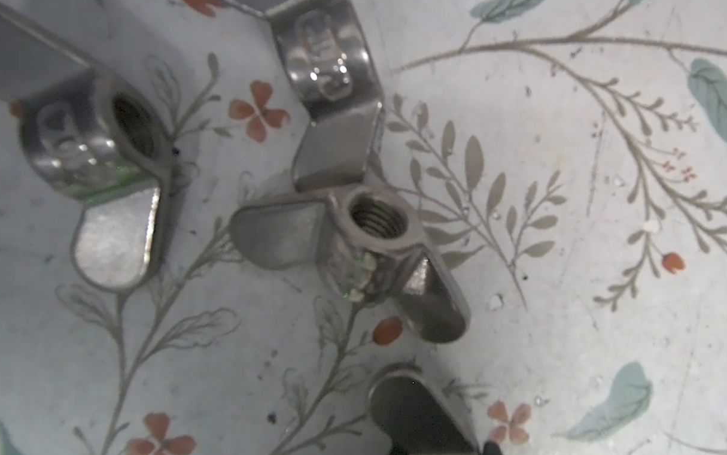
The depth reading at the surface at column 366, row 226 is 3 inches.
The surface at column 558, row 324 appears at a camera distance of 4 inches.
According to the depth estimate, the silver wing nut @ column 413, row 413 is 3 inches from the camera.
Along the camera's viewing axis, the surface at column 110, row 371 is 4 inches out.
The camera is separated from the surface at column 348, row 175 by 4 inches.
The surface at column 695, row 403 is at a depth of 4 inches.
